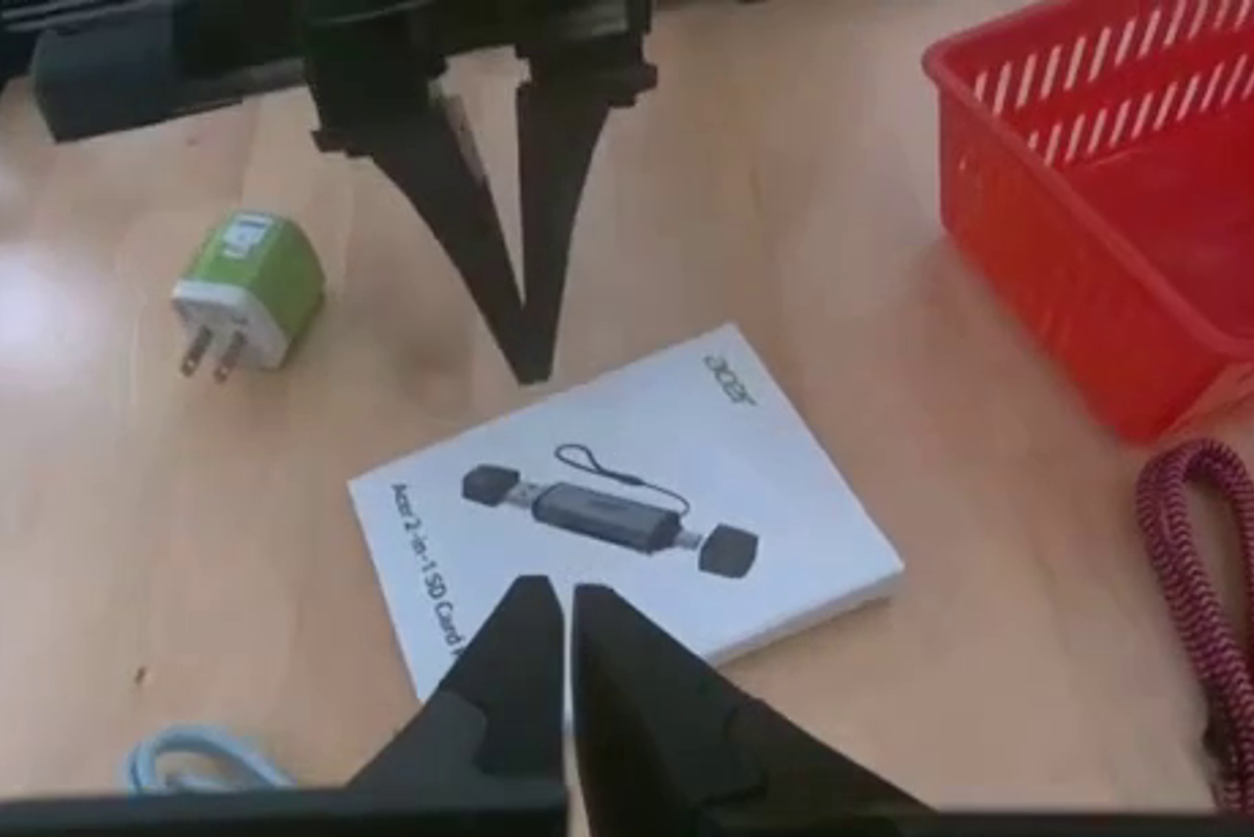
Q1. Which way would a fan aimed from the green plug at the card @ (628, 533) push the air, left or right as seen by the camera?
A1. Right

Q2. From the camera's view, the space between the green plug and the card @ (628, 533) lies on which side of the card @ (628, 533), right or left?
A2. Left

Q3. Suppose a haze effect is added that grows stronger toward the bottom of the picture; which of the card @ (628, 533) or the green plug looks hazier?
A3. The card

